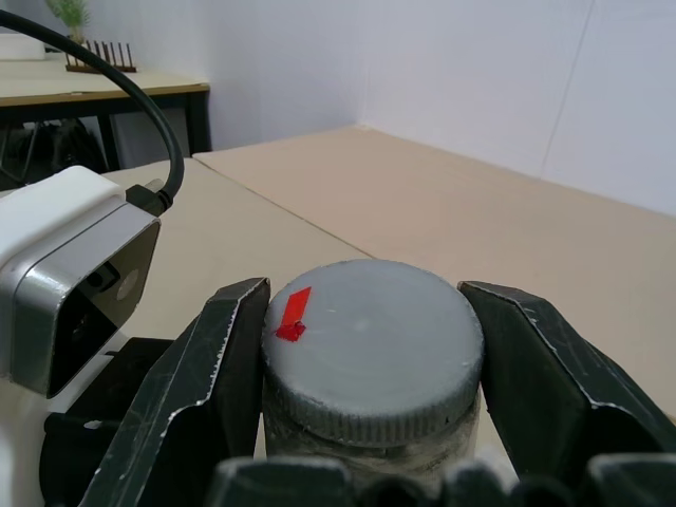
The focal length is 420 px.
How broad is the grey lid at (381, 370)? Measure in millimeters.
43
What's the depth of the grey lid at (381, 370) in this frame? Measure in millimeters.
77
